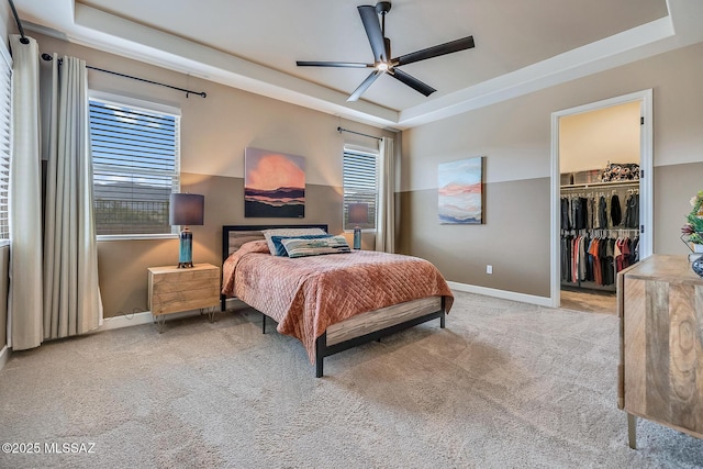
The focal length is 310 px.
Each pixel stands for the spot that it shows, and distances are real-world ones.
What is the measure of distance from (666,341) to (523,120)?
3.62m

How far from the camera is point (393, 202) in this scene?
5.73 metres

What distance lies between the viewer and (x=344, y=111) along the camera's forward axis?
477 centimetres

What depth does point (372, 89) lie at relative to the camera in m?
4.44

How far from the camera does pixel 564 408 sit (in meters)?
1.83

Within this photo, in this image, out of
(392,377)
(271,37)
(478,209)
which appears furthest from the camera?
(478,209)

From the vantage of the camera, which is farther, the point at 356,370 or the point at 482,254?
the point at 482,254

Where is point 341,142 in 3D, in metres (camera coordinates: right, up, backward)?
(-0.17, 1.49, -5.02)

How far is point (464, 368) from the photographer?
2.32m

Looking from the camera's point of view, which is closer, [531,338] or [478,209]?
[531,338]

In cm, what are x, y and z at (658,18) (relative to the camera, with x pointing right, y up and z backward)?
(284, 200, -287)

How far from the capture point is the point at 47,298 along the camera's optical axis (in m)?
2.72

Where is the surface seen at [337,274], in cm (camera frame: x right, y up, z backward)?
(-11, -31, -240)

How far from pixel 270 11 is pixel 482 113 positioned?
3250mm

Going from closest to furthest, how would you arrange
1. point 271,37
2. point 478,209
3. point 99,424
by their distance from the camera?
point 99,424
point 271,37
point 478,209

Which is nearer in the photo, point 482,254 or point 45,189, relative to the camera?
point 45,189

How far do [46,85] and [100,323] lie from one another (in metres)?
2.23

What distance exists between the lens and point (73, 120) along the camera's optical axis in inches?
111

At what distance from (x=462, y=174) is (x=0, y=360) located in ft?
17.6

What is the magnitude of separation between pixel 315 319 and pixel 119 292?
2387 millimetres

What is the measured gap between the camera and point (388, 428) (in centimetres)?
165

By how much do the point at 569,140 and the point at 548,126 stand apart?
191 centimetres

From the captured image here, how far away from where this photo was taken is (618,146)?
4.89 metres
